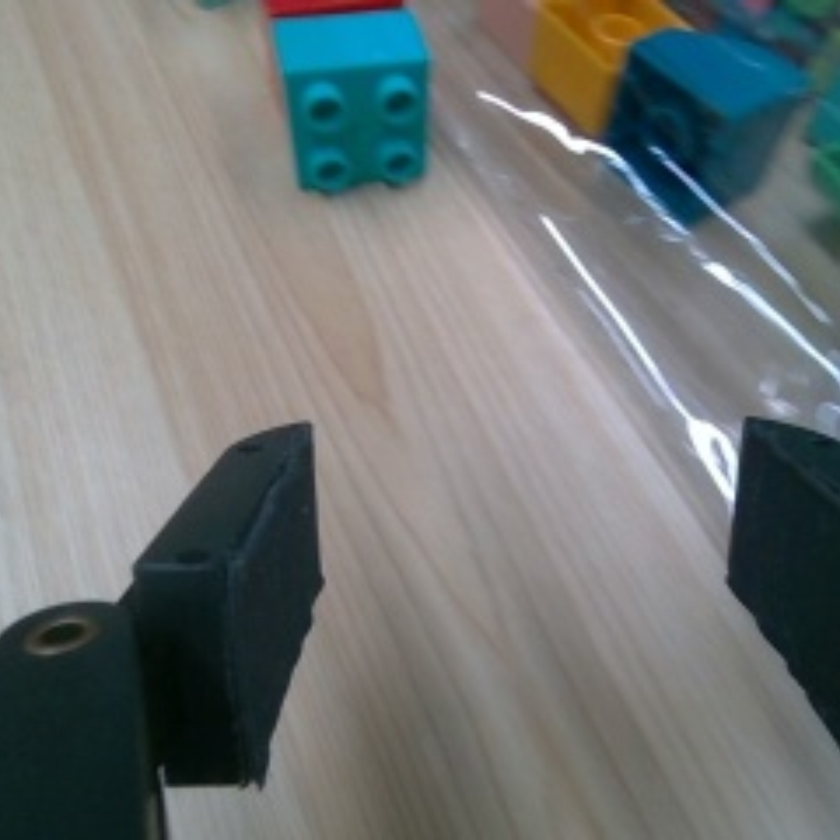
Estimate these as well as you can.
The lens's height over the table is 128 millimeters.
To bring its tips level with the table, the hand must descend 30 millimeters.
